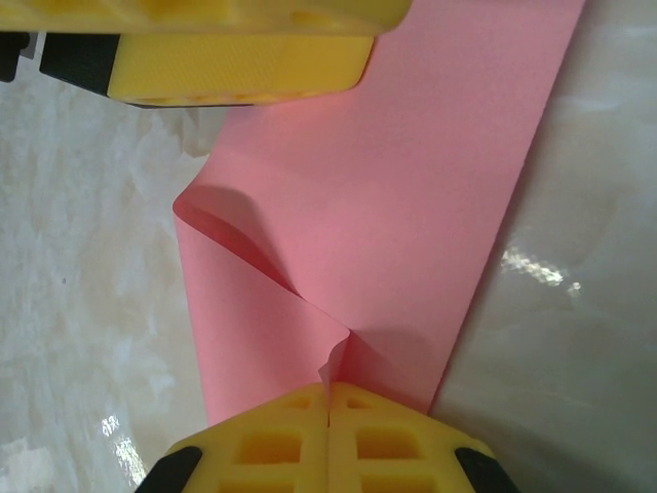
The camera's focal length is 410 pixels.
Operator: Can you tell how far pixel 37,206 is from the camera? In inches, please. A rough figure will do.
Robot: approximately 9 inches
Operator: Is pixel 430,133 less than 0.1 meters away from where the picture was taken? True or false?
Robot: true
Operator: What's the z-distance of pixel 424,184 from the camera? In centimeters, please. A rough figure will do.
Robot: approximately 9 centimeters
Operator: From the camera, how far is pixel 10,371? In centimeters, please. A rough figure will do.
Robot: approximately 23 centimeters
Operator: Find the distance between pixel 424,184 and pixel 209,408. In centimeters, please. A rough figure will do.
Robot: approximately 9 centimeters
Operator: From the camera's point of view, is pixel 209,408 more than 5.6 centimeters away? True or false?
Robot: true
